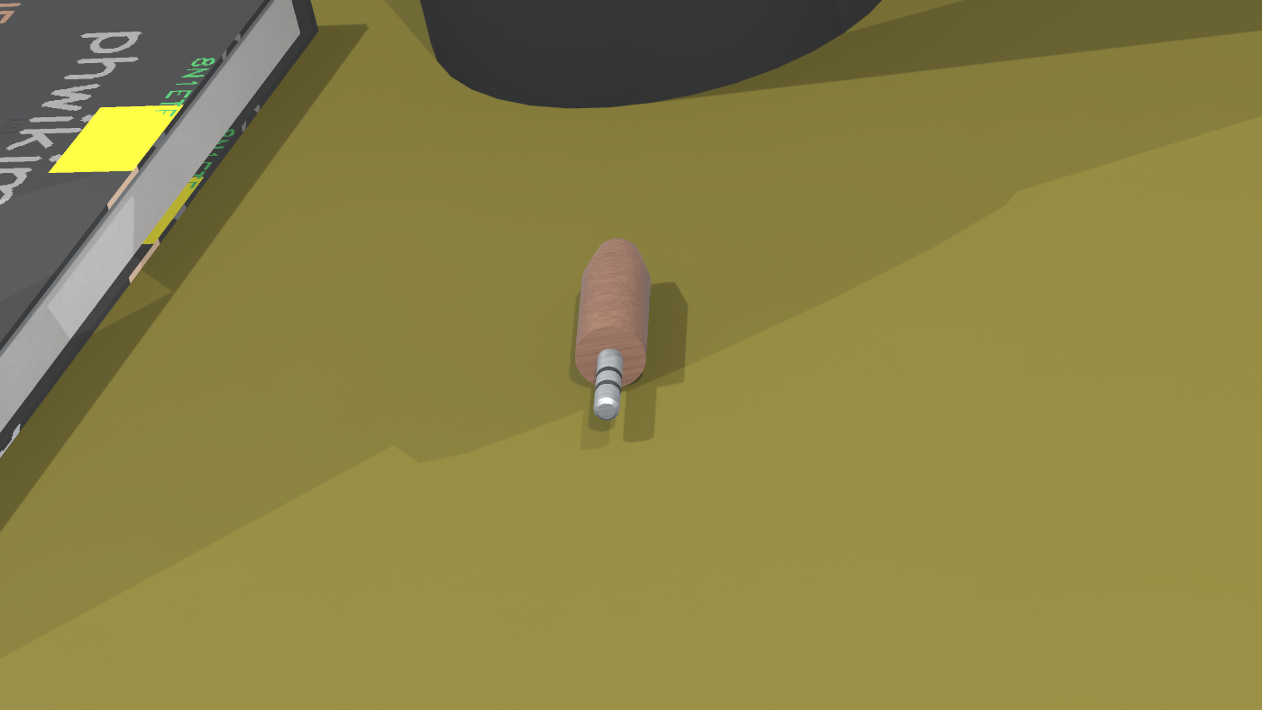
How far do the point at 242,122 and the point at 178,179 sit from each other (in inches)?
0.83

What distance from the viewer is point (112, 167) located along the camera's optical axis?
2.407 ft

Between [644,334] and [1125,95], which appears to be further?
[1125,95]

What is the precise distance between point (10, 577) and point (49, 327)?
0.057 metres

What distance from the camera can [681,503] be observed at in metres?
0.646

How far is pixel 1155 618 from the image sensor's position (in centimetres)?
60.0

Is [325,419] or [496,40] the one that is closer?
[325,419]

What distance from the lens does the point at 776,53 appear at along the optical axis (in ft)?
2.449

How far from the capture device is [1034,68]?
73.0 cm

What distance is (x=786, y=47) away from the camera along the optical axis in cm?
74.7

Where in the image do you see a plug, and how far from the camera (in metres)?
(613, 323), 0.671 metres

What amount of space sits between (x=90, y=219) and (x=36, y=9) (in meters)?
0.078

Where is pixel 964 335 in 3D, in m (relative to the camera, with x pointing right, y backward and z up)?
(0.045, -0.668, 0.003)

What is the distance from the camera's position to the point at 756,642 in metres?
0.614

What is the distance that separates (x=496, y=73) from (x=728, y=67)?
0.120 feet

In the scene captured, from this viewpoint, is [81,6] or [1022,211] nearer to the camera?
[1022,211]

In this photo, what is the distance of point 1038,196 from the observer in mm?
697

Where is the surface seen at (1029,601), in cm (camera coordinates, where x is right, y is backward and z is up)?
(4.9, -60.9, -3.0)
